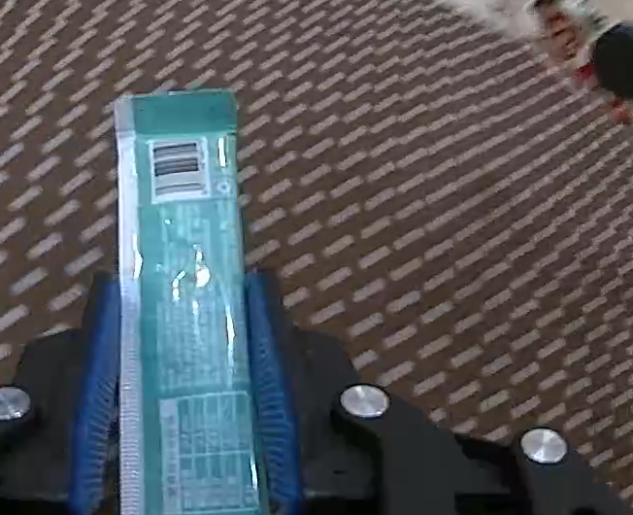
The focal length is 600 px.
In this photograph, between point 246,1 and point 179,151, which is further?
point 246,1

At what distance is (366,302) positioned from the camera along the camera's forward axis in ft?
0.581

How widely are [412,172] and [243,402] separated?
0.127m

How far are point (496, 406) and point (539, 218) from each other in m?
0.080

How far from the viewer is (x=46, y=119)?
0.167 meters

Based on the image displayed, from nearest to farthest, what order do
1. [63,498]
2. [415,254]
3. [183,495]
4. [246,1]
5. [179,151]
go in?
1. [63,498]
2. [183,495]
3. [179,151]
4. [415,254]
5. [246,1]

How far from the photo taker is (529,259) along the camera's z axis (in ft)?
0.684

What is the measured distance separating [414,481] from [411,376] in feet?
0.317

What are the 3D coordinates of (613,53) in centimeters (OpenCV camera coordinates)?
(7.9, -4.6, 13.4)

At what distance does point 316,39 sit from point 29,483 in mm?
204

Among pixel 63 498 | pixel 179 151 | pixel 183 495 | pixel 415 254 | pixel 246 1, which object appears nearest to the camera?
pixel 63 498

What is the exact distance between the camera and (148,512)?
0.316 ft

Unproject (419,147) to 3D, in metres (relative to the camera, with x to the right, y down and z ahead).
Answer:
(0.039, -0.039, 0.219)

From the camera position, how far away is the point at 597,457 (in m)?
0.178

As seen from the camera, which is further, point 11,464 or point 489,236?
point 489,236

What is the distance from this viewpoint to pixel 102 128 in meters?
0.173

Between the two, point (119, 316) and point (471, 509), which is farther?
point (119, 316)

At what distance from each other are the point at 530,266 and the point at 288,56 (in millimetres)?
120

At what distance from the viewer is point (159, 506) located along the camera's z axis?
0.317 ft

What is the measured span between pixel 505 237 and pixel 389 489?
0.498ft

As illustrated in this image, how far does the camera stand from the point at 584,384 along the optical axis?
19.0 centimetres

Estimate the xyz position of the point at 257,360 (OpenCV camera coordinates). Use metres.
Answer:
(-0.010, 0.018, 0.105)

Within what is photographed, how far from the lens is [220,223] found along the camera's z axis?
0.121m
